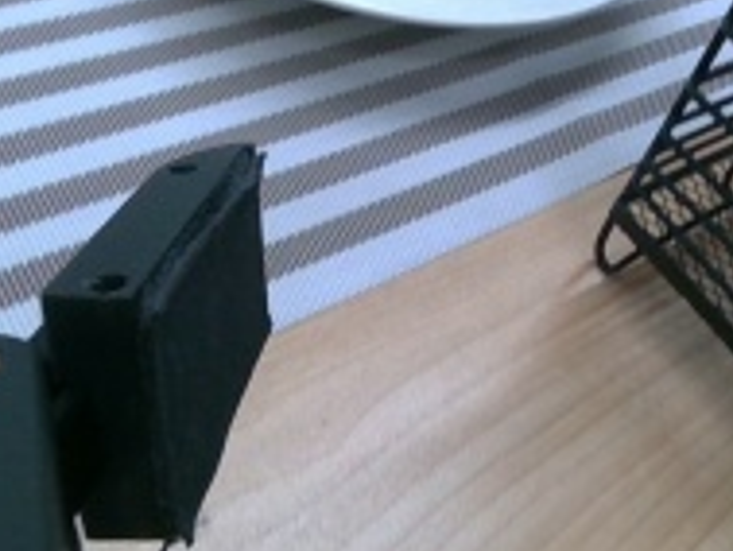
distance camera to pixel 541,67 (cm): 30
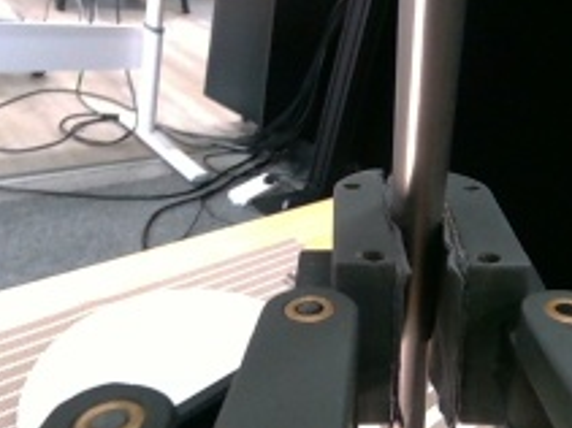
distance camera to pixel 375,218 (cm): 9
